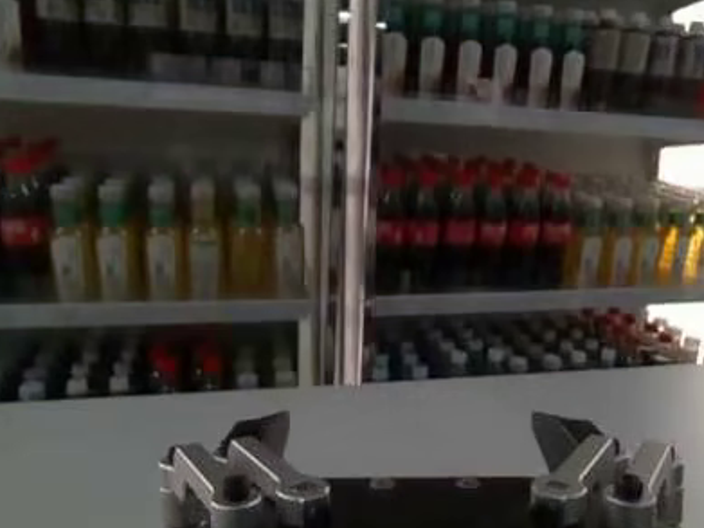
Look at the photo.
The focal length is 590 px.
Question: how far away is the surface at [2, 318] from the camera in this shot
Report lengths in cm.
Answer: Approximately 97.3 centimeters.

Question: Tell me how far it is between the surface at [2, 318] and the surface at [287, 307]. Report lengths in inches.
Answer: Approximately 18.0 inches.

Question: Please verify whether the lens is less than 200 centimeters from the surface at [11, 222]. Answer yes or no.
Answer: Yes.

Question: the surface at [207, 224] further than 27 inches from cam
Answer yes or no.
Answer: Yes.

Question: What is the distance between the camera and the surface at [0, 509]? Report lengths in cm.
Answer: Approximately 37.8 centimeters.

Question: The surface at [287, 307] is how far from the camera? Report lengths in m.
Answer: Approximately 1.070 meters.

